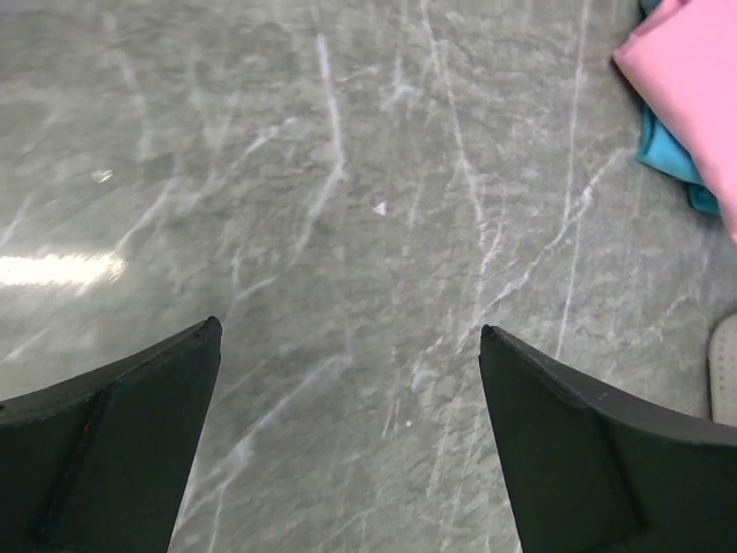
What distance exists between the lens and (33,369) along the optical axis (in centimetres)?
23.1

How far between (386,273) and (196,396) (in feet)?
0.70

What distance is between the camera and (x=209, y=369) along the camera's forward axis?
0.14m

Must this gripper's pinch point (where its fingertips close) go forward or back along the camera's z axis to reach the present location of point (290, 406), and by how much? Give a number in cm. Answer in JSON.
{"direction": "forward", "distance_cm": 14.4}

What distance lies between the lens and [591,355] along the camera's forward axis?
432 mm

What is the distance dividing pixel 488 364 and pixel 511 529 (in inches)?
12.35

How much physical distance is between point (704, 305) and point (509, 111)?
13.97 inches

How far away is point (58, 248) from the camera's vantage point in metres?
0.24

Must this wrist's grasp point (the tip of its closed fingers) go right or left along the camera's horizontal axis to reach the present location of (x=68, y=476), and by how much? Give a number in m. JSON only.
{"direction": "left", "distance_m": 0.044}

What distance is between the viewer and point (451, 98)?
36.5 cm

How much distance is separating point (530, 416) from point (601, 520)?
3.2cm

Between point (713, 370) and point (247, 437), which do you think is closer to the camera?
point (247, 437)

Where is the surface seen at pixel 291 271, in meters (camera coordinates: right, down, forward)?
(-0.049, -0.005, 0.297)

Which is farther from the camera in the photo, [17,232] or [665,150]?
[665,150]

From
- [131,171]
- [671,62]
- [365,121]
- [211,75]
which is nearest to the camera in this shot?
[131,171]

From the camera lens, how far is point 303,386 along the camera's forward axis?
0.30 meters

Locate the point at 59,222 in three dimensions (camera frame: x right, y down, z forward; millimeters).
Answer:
(-164, -30, 238)

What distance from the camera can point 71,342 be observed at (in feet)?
0.78

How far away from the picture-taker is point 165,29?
26.6 cm

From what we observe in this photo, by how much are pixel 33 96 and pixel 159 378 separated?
0.713 ft

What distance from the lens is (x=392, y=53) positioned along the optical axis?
34.0 centimetres

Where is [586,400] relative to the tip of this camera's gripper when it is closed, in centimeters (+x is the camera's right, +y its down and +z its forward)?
(4.7, 0.5, -6.6)

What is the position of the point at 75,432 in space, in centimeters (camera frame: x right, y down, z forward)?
(-5.0, 2.6, 7.6)

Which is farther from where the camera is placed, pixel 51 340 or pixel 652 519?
pixel 51 340

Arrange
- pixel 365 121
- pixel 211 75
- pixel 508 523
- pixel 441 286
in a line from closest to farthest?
pixel 211 75 → pixel 365 121 → pixel 441 286 → pixel 508 523

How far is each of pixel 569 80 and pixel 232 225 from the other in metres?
0.36

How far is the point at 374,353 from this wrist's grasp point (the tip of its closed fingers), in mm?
177
